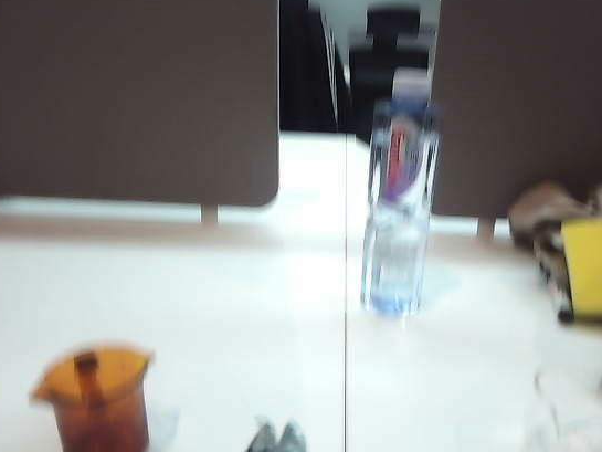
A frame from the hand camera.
Judge whether the surface at column 224, row 307 lies more than 0.81 meters away from the camera.
=> No
Straight-line distance, the surface at column 129, row 198 to the surface at column 230, row 360? No need to be exact.
=> Approx. 0.39 meters
I'd like the distance from the camera to the surface at column 481, row 203. No need to be exact.
=> Approx. 0.68 meters
Of the surface at column 460, row 340 and the surface at column 243, row 175, which one is farther from the camera?
=> The surface at column 243, row 175
I'd like the distance from the camera to the surface at column 488, row 334. No need to be exact.
=> Approx. 0.46 meters
Guess how far the surface at column 230, row 360 is from the lens. No need to be exact.
=> Approx. 0.42 meters
how about the surface at column 129, row 198, is it farther than 1.3 meters from the camera
=> No
